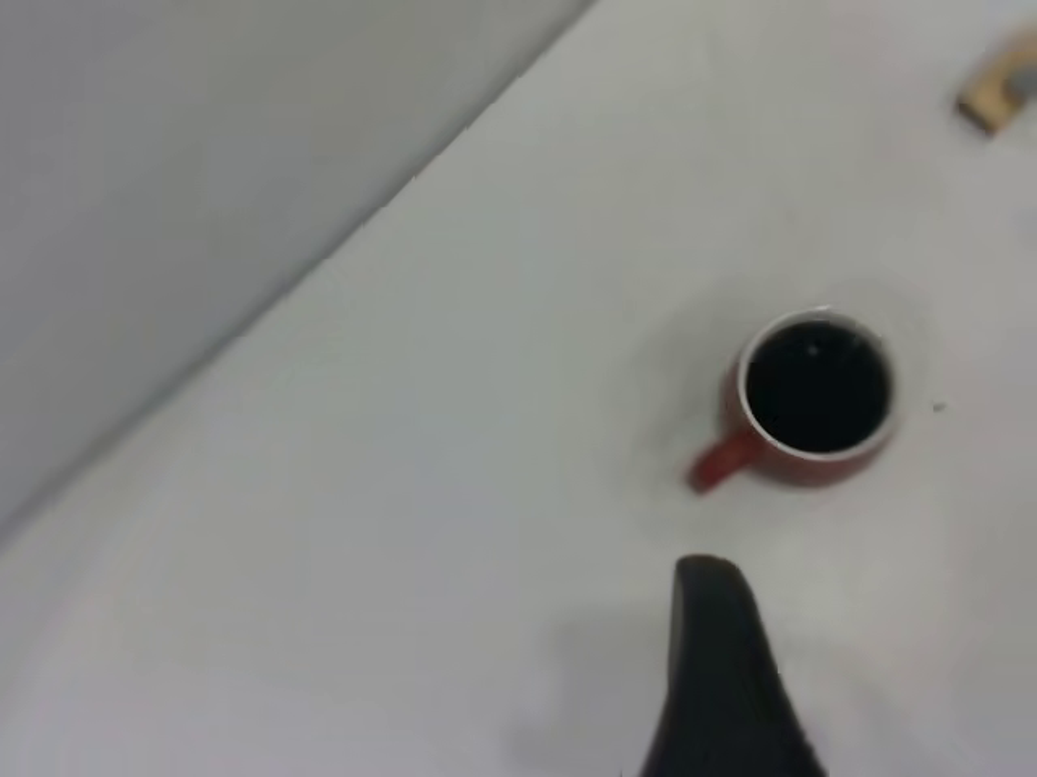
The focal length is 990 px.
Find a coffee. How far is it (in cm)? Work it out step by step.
Location: (819, 387)
Edge pixels: (746, 386), (890, 386)
Span in pixels = 890 - 746 = 144 px
True span ~ 7.1 cm
Distance from the camera = focal length * true span / span in pixels = 990 * 7.1 / 144 = 48.8 cm
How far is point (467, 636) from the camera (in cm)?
59.9
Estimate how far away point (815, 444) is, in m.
0.521
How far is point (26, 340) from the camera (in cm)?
54.4
